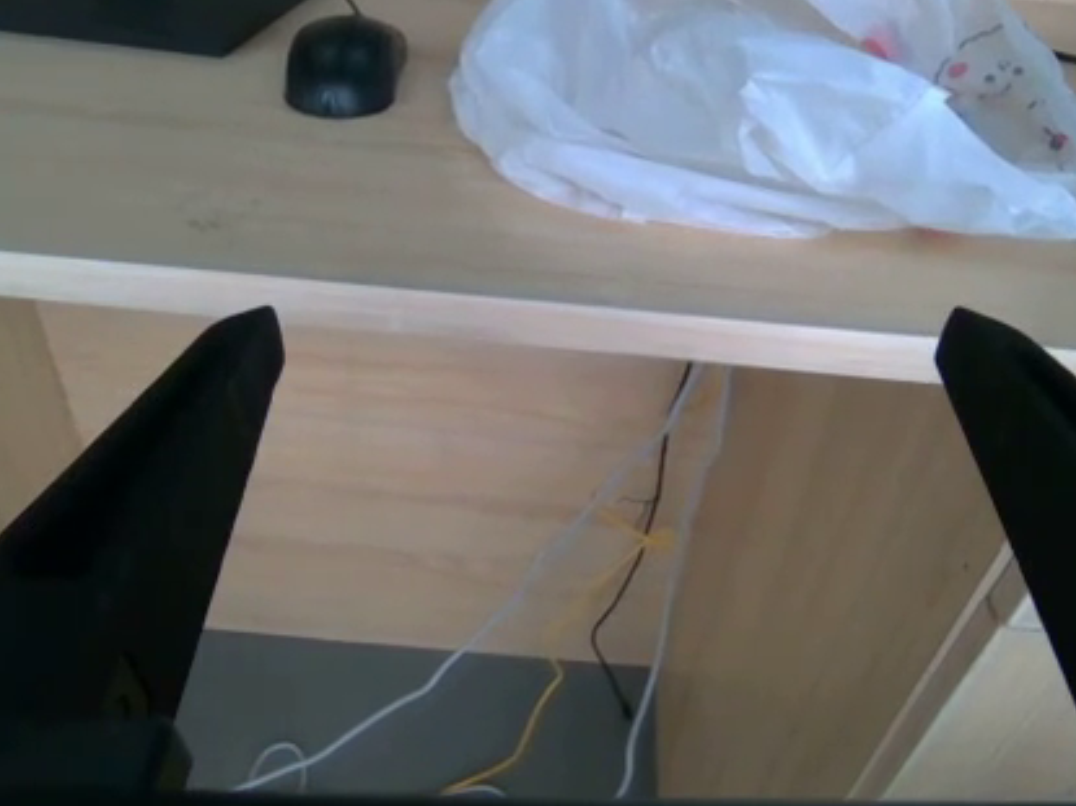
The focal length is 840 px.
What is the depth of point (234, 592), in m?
1.093
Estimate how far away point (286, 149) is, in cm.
34.3
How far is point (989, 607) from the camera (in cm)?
35.7
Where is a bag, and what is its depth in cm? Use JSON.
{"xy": [766, 66], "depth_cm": 24.4}
